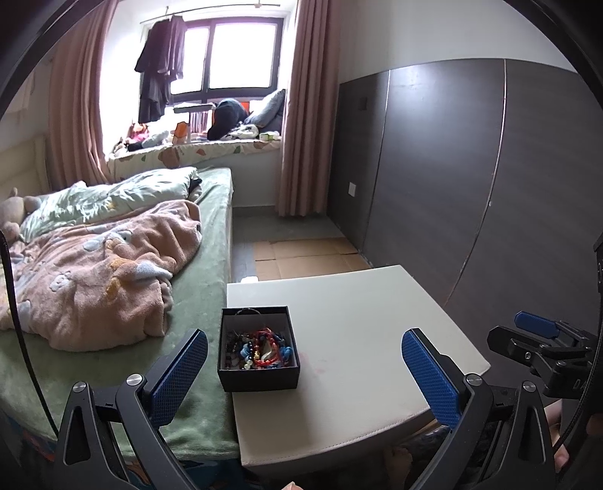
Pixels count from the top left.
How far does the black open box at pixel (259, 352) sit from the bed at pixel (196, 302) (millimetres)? About 194 mm.
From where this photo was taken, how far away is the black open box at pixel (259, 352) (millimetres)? About 307 mm.
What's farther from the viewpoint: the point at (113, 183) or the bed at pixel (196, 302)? The point at (113, 183).
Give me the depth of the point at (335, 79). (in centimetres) About 135.0 cm.
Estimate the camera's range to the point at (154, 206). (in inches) About 28.4 in.
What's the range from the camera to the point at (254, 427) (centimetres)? About 23.4 cm.
